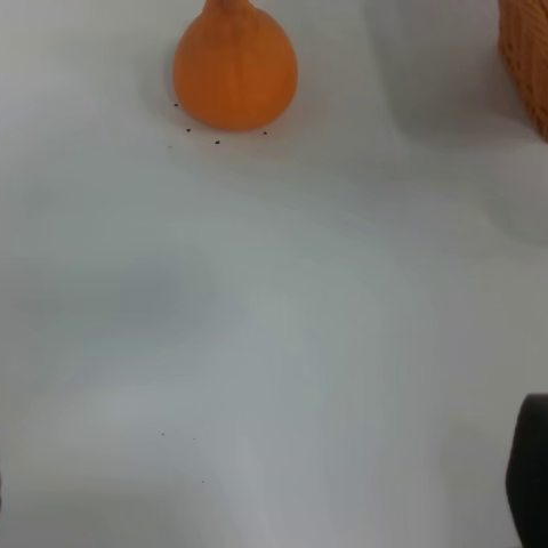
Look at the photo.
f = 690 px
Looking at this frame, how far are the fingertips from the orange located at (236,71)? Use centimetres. It's 35.0 cm.
